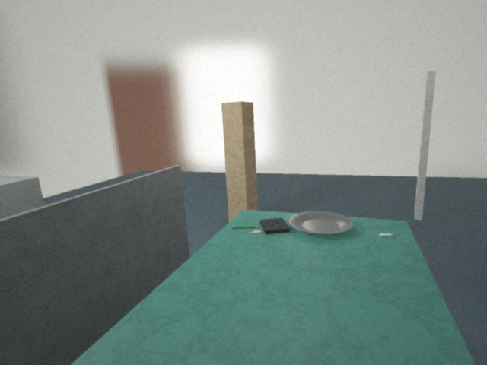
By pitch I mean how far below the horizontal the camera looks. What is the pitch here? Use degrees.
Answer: approximately 13°
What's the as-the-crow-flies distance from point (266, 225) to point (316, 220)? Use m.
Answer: approximately 0.203 metres
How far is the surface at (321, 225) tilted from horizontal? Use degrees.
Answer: approximately 0°
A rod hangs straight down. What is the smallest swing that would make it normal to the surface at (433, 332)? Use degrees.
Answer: approximately 0°
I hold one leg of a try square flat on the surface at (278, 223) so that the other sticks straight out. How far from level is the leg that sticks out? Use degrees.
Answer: approximately 90°
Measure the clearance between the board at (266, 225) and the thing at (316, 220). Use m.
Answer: approximately 0.009 metres
